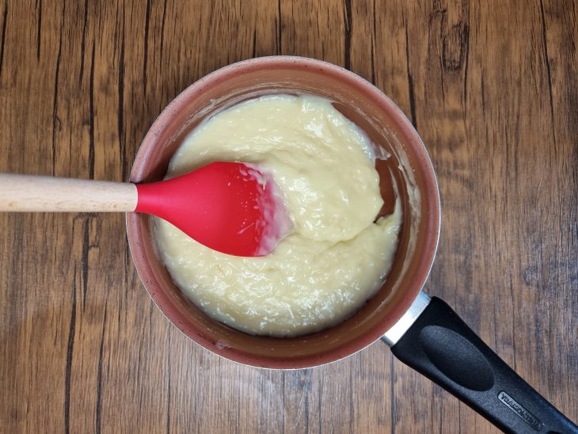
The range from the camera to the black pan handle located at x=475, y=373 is 17 inches.
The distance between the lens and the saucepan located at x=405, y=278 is 17 inches.
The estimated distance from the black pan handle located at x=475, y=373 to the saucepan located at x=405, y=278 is 3 inches.
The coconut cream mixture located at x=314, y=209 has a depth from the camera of 18 inches.
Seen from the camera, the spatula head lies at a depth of 17 inches.
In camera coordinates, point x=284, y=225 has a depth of 18 inches.
